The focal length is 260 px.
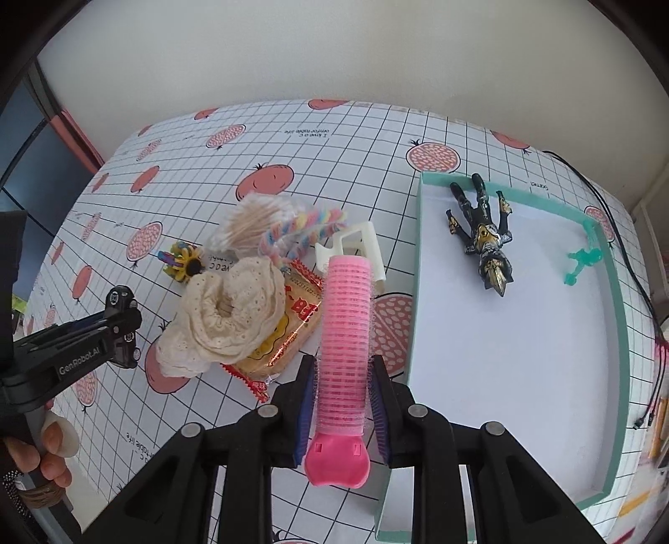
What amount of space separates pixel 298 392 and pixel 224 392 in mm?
133

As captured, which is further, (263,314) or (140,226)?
(140,226)

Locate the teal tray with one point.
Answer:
[623,335]

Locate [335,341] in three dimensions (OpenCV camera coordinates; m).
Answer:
(-0.002, 0.020, 0.114)

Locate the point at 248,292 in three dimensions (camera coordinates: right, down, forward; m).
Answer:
(-0.057, -0.002, 0.155)

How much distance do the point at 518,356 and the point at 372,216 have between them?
180 mm

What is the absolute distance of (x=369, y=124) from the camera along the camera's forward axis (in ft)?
0.98

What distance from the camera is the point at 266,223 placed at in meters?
0.21

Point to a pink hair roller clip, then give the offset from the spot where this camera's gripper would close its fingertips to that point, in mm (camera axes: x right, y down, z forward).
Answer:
[345,331], offset (2, -20, -15)

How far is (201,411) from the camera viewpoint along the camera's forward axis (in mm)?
180

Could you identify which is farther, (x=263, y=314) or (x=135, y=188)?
(x=135, y=188)

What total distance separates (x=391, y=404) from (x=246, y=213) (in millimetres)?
209

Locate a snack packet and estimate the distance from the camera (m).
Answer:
(293, 331), 0.174 m

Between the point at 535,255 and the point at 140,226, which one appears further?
the point at 140,226

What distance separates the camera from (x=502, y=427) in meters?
0.06

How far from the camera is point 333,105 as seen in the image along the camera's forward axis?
0.33 meters

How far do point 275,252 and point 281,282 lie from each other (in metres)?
0.02

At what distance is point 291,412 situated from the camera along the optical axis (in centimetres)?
7.8

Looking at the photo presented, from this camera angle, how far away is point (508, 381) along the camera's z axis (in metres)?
0.16

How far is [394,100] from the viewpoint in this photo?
1.193 ft
